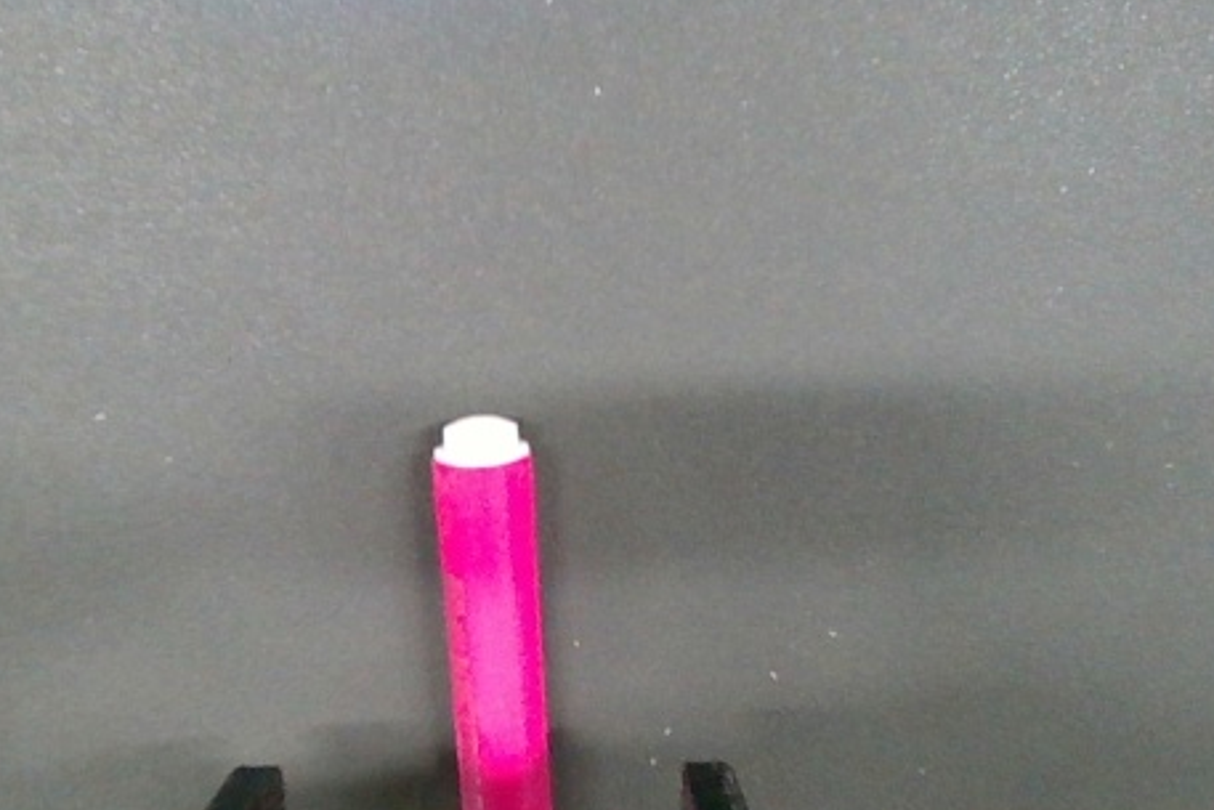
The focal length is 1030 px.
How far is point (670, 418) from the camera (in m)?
0.17
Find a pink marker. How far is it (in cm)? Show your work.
Location: (498, 697)
Endpoints: (458, 758), (551, 752)
Size in pixels = √((551 - 458)² + (758 - 752)²) = 93 px
Real size ≈ 1.5 cm
Depth = focal length · real size / size in pixels = 1030 · 1.5 / 93 = 16.6 cm
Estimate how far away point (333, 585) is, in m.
0.17
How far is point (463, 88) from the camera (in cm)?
15.9
